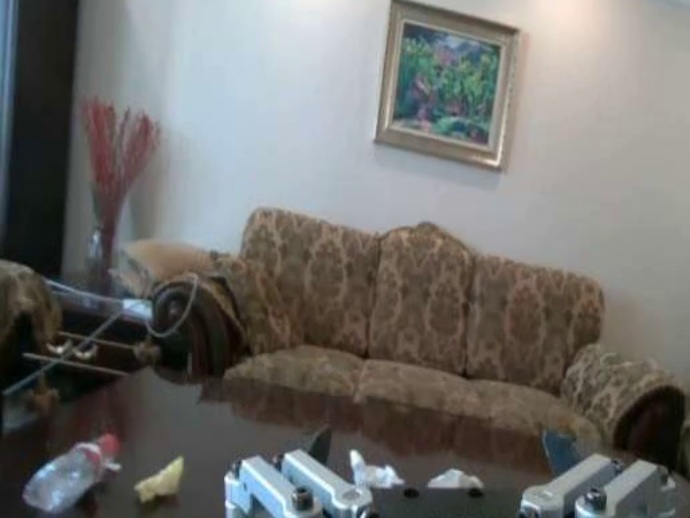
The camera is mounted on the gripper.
1. How broad is the framed painting? A rough figure will do.
About 3ft.
2. Work out how far the small white scrap at (163, 483) is from the framed painting at (450, 66). A rough figure will do.
About 8ft.
